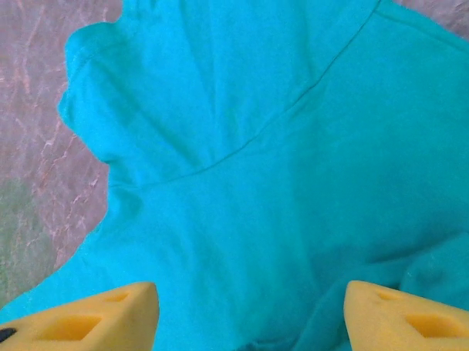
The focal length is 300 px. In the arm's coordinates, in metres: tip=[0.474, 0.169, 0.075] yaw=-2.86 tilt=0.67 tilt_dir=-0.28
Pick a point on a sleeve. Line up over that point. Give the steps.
Sleeve: pixel (139, 92)
Going straight down, the gripper lands at: (314, 248)
Offset right in the image: about -0.107 m
Offset up in the image: about 0.078 m
Image right, in the arm's axes = (cos(yaw), sin(yaw)) = (cos(-2.86), sin(-2.86)) = (-0.961, -0.278)
Image up, in the arm's axes = (-sin(yaw), cos(yaw)) = (0.278, -0.961)
Move = offset right * image right + offset up * image up = -0.107 * (-0.961, -0.278) + 0.078 * (0.278, -0.961) = (0.125, -0.045) m
New position = tip + move = (0.474, 0.169) + (0.125, -0.045) = (0.599, 0.124) m
Distance to move = sqrt(0.125^2 + (-0.045)^2) = 0.133 m
Already lined up (within 0.02 m)? 0.133 >= 0.02, so no
